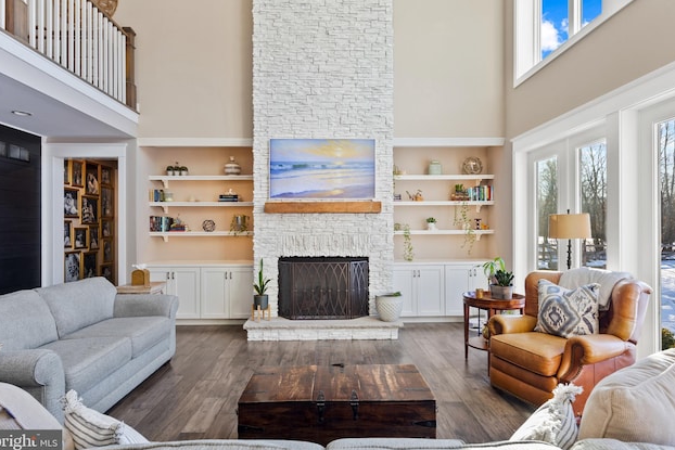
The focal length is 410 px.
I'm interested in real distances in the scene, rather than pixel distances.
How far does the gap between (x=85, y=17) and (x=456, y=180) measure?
5.07 metres

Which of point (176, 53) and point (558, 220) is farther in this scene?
point (176, 53)

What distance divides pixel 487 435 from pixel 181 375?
8.38ft

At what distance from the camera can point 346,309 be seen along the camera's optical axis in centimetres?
508

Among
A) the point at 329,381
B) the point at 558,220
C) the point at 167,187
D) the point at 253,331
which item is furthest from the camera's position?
the point at 167,187

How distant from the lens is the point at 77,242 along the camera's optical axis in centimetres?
652

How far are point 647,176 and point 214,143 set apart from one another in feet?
15.7

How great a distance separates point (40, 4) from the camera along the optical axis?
11.9 feet

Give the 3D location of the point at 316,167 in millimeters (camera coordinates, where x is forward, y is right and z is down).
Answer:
(5213, -272, -735)

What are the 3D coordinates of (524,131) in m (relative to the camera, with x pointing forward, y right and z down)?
(5.03, 2.30, -1.15)

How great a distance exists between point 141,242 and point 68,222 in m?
1.74

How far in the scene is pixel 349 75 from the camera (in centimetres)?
521

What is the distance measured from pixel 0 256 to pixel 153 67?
2972 millimetres

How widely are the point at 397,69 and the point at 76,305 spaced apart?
4.72 metres

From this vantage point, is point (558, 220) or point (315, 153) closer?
point (558, 220)

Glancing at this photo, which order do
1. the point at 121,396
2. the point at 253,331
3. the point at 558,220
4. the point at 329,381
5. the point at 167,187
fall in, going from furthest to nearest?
the point at 167,187 > the point at 253,331 > the point at 558,220 > the point at 121,396 > the point at 329,381

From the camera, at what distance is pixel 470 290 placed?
5.49 m

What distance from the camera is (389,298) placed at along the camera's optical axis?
4.91 meters

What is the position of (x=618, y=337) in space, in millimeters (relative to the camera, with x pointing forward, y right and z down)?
(2823, 1924, 774)

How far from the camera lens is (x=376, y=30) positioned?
5.19 metres

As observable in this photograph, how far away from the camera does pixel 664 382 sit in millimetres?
1019

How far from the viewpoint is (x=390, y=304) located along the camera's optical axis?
16.0ft

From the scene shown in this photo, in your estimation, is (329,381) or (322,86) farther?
(322,86)
